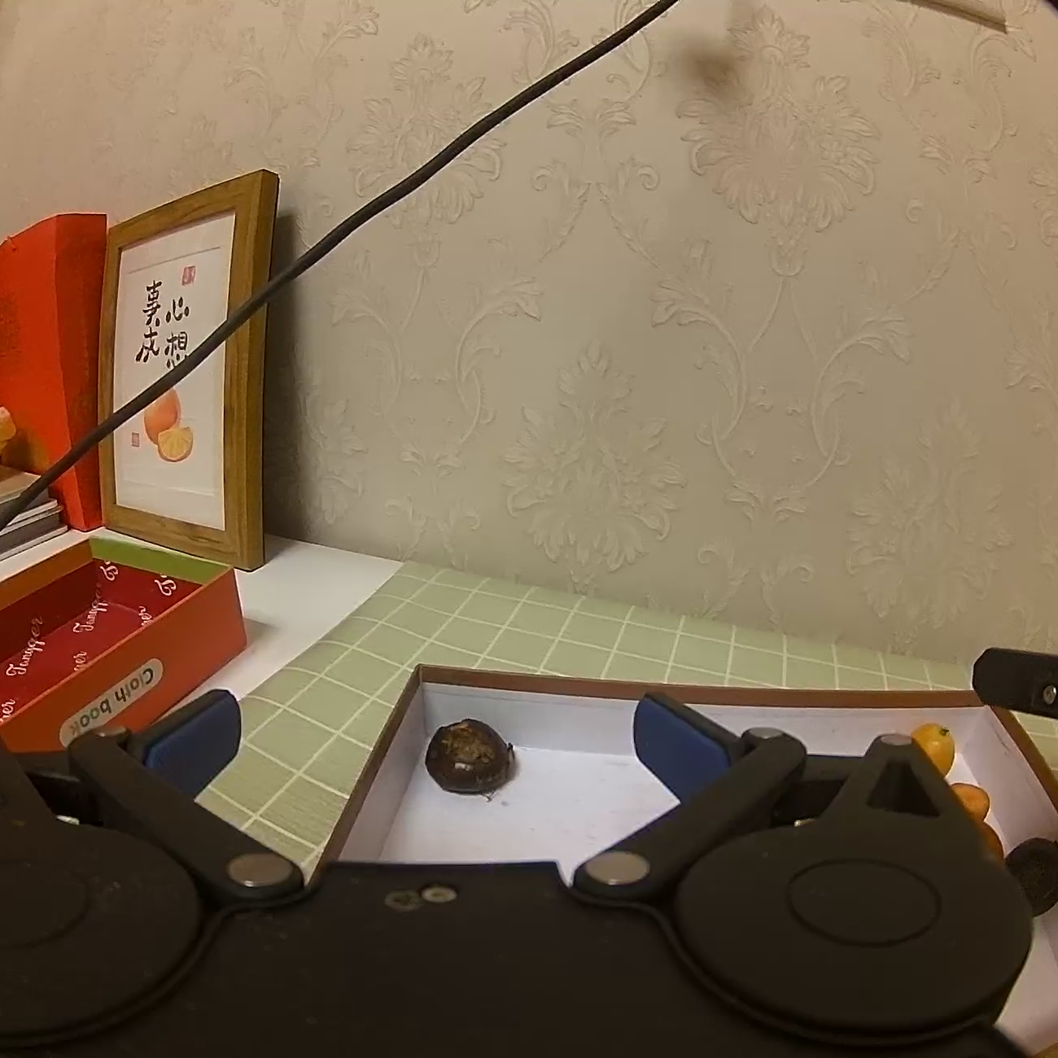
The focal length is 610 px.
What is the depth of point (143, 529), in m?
0.582
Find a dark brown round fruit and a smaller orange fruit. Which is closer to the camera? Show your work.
Dark brown round fruit: at (470, 758), depth ≈ 26.8 cm
Smaller orange fruit: at (932, 736), depth ≈ 22.5 cm
Depths: 22.5 < 26.8
Closer: smaller orange fruit
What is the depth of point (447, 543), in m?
0.518
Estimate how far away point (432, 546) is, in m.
0.525
